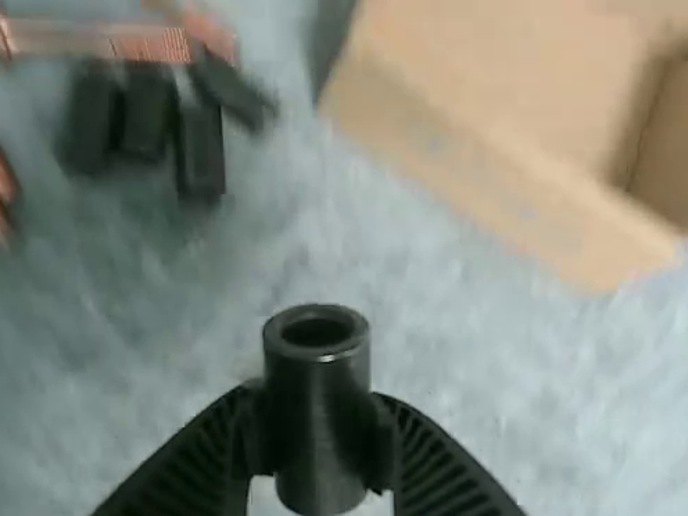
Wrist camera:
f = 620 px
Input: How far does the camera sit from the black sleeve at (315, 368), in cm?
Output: 10.7 cm
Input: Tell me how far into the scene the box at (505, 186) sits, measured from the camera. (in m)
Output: 0.254 m
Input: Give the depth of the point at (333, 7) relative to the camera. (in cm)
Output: 28.8 cm
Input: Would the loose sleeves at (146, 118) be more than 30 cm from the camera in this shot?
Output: no
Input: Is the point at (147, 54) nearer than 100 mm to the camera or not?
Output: no
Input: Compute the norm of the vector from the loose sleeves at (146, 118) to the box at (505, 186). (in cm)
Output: 14.1 cm
